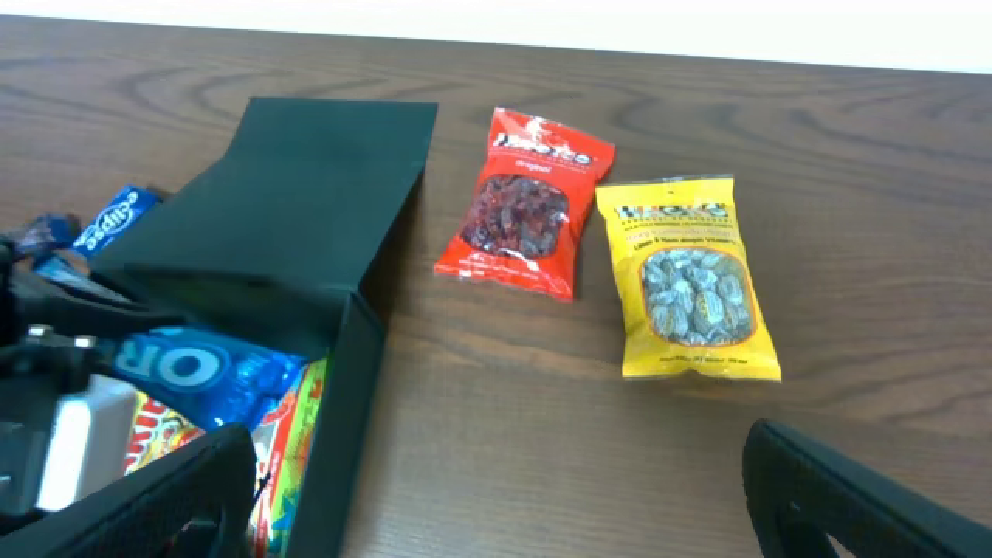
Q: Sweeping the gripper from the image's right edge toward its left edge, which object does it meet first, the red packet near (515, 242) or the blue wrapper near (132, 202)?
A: the red packet
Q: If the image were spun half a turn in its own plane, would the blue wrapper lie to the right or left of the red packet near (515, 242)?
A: right
